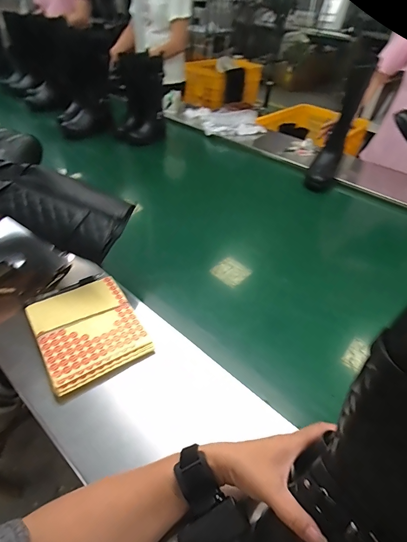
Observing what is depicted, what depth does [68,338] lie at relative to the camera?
0.505 m

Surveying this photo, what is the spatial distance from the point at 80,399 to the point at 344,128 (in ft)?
3.544

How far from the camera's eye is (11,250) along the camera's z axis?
782 millimetres

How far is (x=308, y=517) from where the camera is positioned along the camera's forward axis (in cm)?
27.7

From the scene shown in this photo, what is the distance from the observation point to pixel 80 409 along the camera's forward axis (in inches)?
17.82

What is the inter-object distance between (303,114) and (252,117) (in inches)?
21.13

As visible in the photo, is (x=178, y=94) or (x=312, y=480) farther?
(x=178, y=94)

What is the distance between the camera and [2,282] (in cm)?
62.9

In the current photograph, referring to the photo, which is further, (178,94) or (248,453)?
(178,94)

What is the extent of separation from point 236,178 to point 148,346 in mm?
1232

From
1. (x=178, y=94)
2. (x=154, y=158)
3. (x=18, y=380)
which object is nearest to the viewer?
(x=18, y=380)

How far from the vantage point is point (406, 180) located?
48.13 inches

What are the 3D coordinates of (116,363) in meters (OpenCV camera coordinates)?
(-0.136, 0.145, 0.488)

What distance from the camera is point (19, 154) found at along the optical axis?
27.99 inches

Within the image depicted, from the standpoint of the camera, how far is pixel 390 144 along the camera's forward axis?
1209 millimetres

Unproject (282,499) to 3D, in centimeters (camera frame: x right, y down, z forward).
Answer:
(7.4, 21.4, 29.2)

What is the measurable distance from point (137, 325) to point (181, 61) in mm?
2029

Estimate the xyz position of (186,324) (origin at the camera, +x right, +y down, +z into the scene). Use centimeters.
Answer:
(-3.4, 10.3, 60.0)

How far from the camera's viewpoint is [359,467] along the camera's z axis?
0.811ft

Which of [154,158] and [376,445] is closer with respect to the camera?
[376,445]

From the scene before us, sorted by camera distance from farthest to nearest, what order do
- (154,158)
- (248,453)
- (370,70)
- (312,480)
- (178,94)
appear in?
(178,94) > (154,158) > (370,70) > (248,453) > (312,480)

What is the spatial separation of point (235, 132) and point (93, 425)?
131.9 centimetres

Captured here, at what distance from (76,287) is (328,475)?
1.675ft
